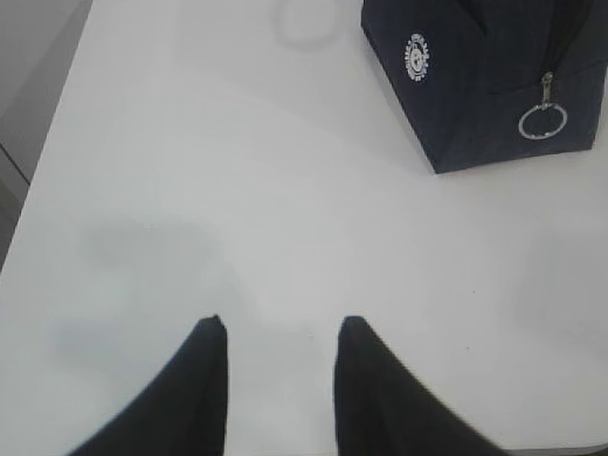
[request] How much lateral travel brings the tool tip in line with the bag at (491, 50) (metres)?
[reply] 0.129m right
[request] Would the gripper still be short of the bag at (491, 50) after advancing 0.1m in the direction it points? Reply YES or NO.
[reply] YES
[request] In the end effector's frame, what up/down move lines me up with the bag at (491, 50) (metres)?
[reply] 0.038m up
